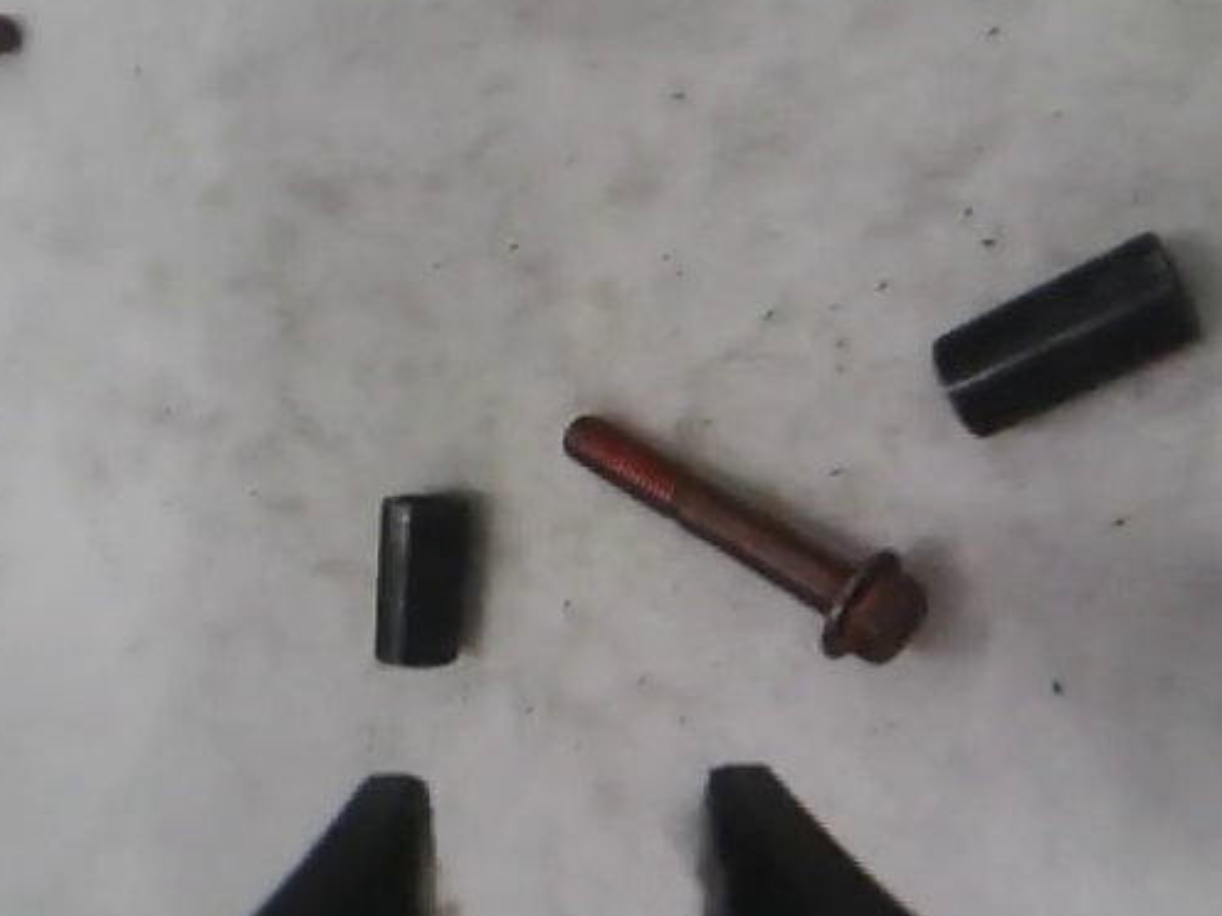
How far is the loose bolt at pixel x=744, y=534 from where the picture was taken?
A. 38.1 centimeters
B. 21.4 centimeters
B
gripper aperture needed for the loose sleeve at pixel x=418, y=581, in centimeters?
1.9 centimeters.
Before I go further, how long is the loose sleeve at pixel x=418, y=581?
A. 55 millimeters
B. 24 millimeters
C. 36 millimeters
C
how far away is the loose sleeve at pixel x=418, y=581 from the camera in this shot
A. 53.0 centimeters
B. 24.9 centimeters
B
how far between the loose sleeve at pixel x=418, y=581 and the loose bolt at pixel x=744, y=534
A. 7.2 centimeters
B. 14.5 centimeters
A
